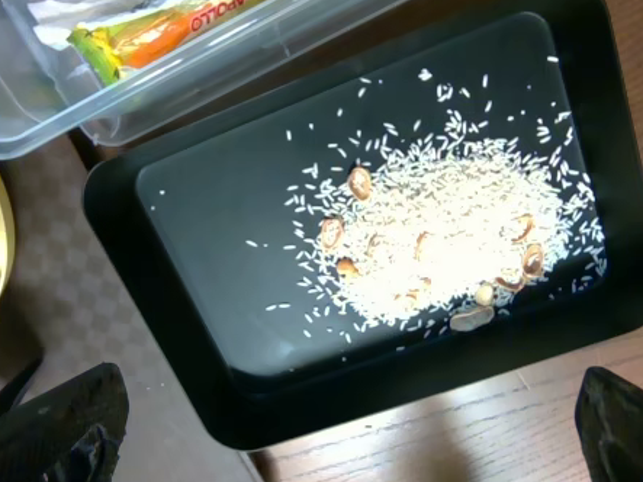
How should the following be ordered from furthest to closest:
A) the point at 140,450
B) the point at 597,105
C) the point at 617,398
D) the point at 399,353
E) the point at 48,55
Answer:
the point at 140,450, the point at 399,353, the point at 48,55, the point at 597,105, the point at 617,398

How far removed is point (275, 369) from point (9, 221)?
0.185m

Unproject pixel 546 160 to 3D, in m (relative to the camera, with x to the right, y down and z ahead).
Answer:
(0.127, -0.046, 0.259)

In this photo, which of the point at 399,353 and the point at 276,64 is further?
the point at 399,353

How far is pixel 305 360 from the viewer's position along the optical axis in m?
0.310

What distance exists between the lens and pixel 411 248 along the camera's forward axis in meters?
0.277

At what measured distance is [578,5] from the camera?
0.688ft

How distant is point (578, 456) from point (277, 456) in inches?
8.33

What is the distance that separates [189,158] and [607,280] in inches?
10.21

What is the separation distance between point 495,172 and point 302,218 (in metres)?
0.114

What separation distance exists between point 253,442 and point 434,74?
24.0 centimetres

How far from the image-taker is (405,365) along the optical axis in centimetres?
29.7

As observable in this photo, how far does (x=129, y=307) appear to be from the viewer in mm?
307

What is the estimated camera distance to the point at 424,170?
0.265 m

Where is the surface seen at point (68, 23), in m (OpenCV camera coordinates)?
(-0.121, -0.105, 0.230)

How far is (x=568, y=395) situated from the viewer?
0.307 meters

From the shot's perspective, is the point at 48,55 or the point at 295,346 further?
the point at 295,346

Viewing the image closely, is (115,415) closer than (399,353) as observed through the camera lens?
Yes

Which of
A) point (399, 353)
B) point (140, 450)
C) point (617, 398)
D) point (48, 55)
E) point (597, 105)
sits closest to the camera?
point (617, 398)

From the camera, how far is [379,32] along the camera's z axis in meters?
0.246

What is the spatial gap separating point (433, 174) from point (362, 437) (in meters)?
0.189

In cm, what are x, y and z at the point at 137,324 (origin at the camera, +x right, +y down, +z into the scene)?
(-11.8, 5.4, 31.0)

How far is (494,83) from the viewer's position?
0.818 ft
